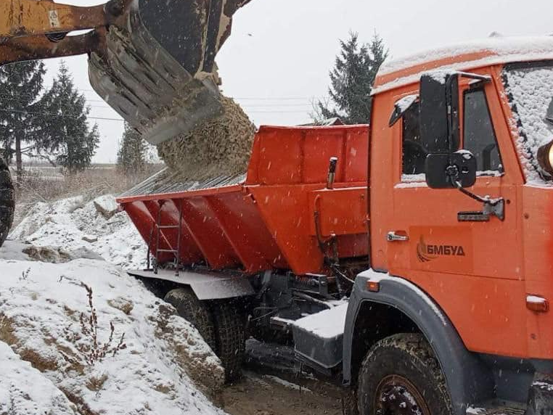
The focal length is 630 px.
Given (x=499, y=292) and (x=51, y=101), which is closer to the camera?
(x=499, y=292)

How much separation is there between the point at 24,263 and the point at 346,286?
2834 millimetres

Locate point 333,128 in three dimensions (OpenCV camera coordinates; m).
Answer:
(0.54, -0.75, 5.94)

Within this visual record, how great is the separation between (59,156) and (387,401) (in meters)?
26.1

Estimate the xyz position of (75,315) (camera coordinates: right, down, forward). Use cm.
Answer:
(-139, 75, 432)

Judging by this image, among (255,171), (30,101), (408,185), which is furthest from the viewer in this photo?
(30,101)

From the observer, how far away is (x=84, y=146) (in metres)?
27.8

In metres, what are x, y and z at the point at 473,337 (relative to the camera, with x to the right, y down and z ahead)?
(1.04, 0.68, 3.32)

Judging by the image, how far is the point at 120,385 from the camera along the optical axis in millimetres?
3938

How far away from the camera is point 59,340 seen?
157 inches

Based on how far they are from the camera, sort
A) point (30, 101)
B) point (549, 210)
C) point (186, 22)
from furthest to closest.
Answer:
point (30, 101), point (186, 22), point (549, 210)

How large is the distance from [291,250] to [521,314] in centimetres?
284

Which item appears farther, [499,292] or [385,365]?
[385,365]

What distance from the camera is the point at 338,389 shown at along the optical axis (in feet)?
19.6

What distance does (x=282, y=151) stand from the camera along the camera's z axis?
5618mm

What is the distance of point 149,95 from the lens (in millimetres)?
7124

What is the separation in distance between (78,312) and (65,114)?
79.9ft

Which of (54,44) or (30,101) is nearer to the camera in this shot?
(54,44)

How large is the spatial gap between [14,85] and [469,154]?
87.7ft

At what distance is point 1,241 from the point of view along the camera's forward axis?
589 cm

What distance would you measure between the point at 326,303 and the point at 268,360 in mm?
1327

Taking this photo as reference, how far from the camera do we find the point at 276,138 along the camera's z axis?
5.56 m

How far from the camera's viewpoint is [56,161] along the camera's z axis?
27.6 m
